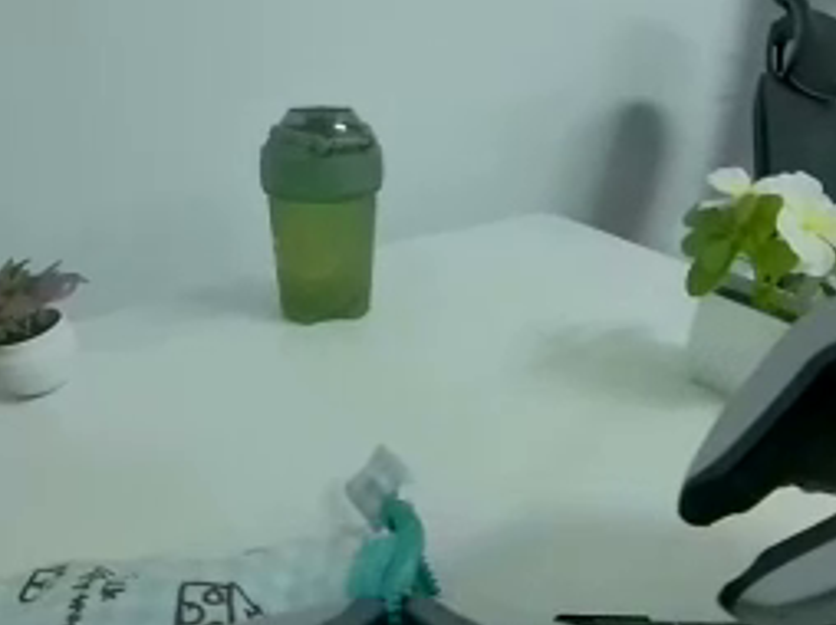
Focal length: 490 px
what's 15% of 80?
It's 12
What size is the green bottle at (317, 215) along its longest edge?
15.4 cm
How wide does the green bottle at (317, 215) measure?
7.3 cm
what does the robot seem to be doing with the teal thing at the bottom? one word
Holding
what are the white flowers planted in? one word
Pot
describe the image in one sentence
A wrist-camera view of a white table with a green shaker-style bottle near the wall, a small potted plant on the left, a white-flowered plant on the right, and a teal item at the bottom center.
